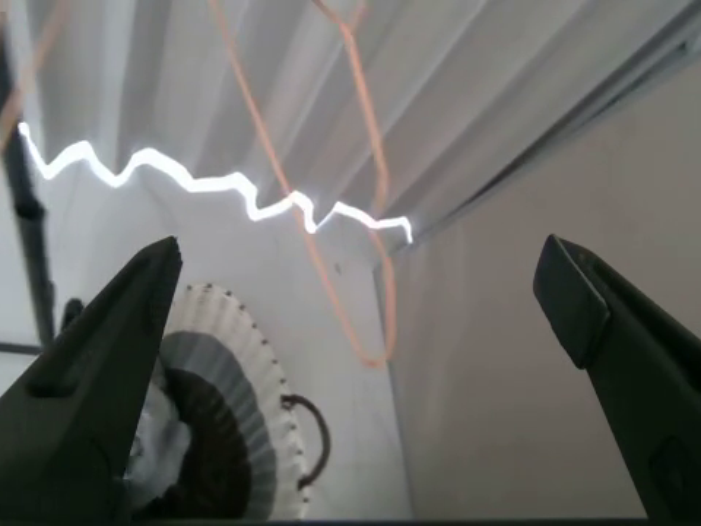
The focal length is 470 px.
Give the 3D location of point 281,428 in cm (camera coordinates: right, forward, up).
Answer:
(-12.2, 81.8, -29.1)

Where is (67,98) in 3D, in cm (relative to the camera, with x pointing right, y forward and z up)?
(-66.5, 106.3, 38.7)

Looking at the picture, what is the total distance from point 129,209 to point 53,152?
237mm

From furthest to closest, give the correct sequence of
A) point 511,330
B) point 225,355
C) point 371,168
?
point 371,168 > point 511,330 > point 225,355

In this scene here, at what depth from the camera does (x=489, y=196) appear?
127.6 cm

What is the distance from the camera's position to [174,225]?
4.296 feet

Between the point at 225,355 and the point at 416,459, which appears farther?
the point at 416,459

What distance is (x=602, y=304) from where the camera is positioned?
0.505 ft

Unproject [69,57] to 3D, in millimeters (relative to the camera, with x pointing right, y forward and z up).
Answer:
(-607, 974, 444)

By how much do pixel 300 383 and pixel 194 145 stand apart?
71.0 centimetres

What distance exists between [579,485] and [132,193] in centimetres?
128.5

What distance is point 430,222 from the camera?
162.5 cm

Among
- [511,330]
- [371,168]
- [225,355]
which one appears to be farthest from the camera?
[371,168]

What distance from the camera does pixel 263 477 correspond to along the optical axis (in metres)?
0.905

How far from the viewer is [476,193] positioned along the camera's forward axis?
4.773ft

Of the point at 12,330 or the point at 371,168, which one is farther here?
the point at 371,168

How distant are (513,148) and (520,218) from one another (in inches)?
9.71

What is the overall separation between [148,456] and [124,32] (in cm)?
81.2

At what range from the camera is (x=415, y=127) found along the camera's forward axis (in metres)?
1.229

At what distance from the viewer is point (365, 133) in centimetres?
123.7

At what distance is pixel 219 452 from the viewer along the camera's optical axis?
3.464 feet

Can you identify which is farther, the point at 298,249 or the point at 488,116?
the point at 298,249

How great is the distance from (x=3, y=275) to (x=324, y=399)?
2.817ft
